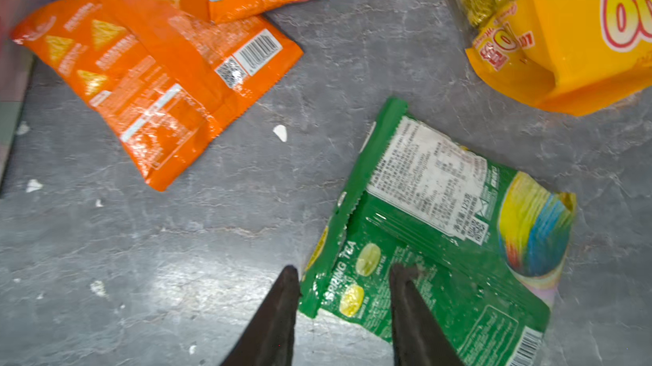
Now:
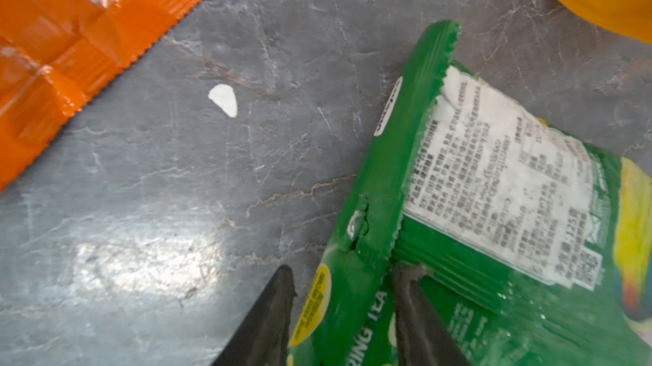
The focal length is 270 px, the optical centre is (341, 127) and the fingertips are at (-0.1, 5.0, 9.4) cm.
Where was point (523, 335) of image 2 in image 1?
[433, 265]
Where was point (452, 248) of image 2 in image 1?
[394, 211]
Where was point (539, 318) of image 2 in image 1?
[443, 256]
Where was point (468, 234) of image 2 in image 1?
[403, 204]
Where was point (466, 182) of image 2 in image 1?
[403, 175]
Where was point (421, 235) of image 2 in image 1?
[377, 204]
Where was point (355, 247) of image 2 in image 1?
[338, 211]
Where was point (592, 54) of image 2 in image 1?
[517, 107]
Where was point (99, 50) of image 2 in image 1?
[229, 108]
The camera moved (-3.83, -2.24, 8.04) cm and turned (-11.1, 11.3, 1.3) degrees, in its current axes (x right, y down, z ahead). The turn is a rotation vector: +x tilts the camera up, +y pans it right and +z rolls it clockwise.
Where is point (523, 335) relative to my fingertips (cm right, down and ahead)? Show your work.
In image 1: (433, 265)
Lens distortion: small
Without the rotation = (433, 265) rotated by (11.1, -11.3, -1.3) degrees = (374, 198)
Shift in x = 374 - 523 = -149 px
Pixels from centre = 374 - 341 = 33 px
Depth = (focal length × move right - pixels from centre × move ahead) / shift = (270 × (-3.83) - 33 × 8.04) / (-149) = (-1034.1 - 265.32) / (-149) = -1299.42 / (-149) = 8.7 cm
Right of the camera ≈ 5.9 cm
Down from the camera ≈ 6.3 cm
From the fingertips = (right, down, depth) - fingertips = (5.9, 6.3, 8.7) - (-0.1, 5.0, 9.4) = (6.0, 1.3, -0.7) cm
Would the fingertips close on that exact spot? no
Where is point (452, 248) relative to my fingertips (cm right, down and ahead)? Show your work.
In image 1: (394, 211)
Lens distortion: small
Without the rotation = (394, 211) rotated by (11.1, -11.3, -1.3) degrees = (340, 155)
Shift in x = 340 - 452 = -112 px
Pixels from centre = 340 - 341 = -1 px
Depth = (focal length × move right - pixels from centre × move ahead) / shift = (270 × (-3.83) - (-1) × 8.04) / (-112) = (-1034.1 - (-8.04)) / (-112) = -1026.06 / (-112) = 9.2 cm
Right of the camera ≈ 3.7 cm
Down from the camera ≈ 3.8 cm
From the fingertips = (right, down, depth) - fingertips = (3.7, 3.8, 9.2) - (-0.1, 5.0, 9.4) = (3.8, -1.2, -0.2) cm
Would the fingertips close on that exact spot? maybe
